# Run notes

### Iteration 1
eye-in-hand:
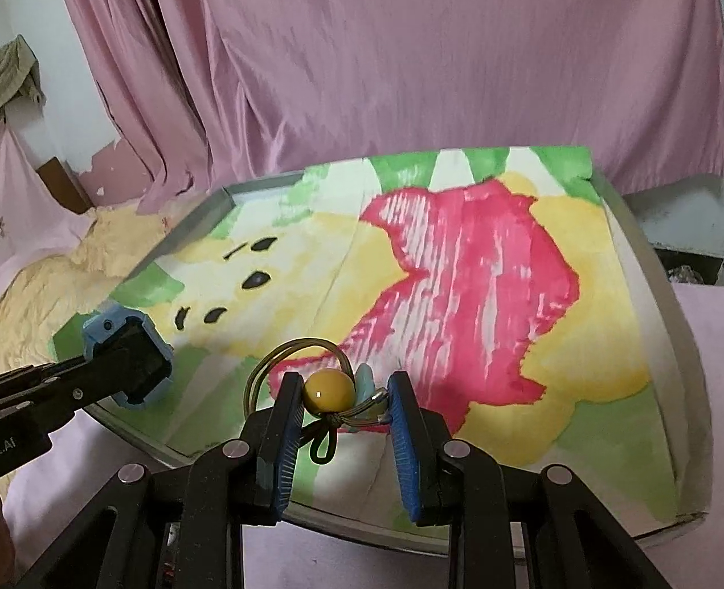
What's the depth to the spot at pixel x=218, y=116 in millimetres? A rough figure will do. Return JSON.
{"answer_mm": 853}

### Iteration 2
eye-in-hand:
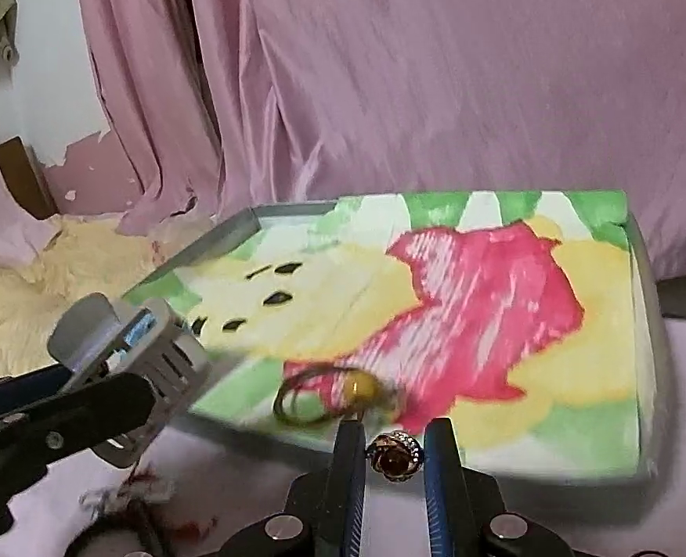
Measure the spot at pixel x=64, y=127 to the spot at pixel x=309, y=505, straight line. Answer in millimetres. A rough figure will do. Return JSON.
{"answer_mm": 2343}
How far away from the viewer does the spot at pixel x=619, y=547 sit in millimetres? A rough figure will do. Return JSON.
{"answer_mm": 138}

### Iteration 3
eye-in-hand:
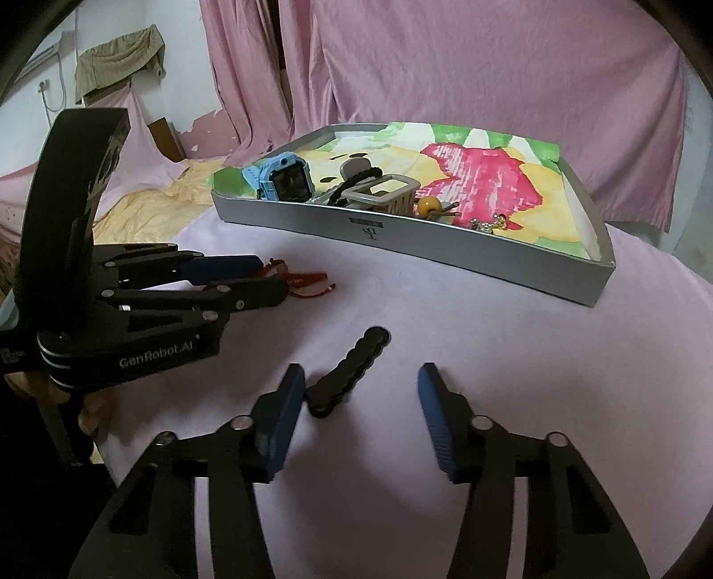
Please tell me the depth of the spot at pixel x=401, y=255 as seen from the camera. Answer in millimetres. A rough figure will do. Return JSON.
{"answer_mm": 182}
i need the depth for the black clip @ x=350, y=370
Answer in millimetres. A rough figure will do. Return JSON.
{"answer_mm": 127}
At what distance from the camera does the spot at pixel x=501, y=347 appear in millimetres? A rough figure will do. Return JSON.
{"answer_mm": 128}
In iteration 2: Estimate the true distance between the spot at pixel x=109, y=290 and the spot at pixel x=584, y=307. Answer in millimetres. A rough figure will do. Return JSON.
{"answer_mm": 1326}
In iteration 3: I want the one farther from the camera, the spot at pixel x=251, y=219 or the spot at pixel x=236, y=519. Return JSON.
{"answer": "spot at pixel x=251, y=219"}
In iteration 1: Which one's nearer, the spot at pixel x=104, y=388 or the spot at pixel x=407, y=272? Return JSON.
{"answer": "spot at pixel x=104, y=388"}
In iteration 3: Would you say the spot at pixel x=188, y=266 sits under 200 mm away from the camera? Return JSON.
{"answer": true}
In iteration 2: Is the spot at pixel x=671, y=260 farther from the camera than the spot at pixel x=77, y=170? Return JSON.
{"answer": false}
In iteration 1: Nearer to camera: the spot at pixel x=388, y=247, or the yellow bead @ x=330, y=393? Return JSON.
{"answer": "yellow bead @ x=330, y=393"}
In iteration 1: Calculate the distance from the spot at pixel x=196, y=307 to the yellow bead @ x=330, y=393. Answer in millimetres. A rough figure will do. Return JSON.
{"answer_mm": 172}
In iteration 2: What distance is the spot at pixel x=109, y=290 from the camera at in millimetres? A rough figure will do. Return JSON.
{"answer_mm": 1296}
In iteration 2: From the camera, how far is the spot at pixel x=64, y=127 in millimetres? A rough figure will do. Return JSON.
{"answer_mm": 1889}
